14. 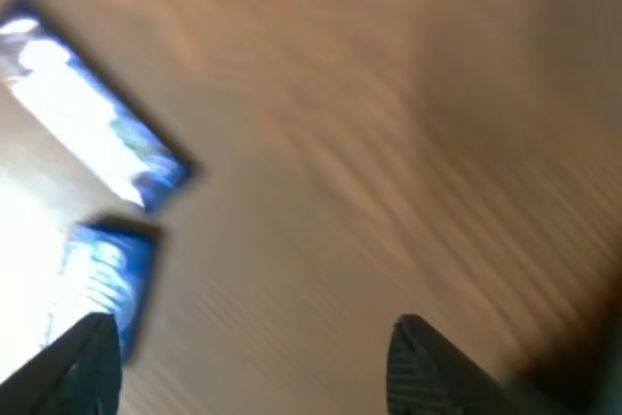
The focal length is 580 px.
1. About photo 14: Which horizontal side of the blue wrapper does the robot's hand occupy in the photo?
right
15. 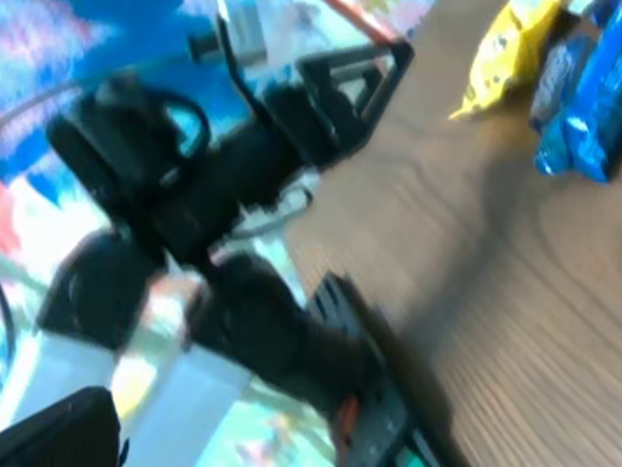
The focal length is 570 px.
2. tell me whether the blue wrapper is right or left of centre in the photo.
right
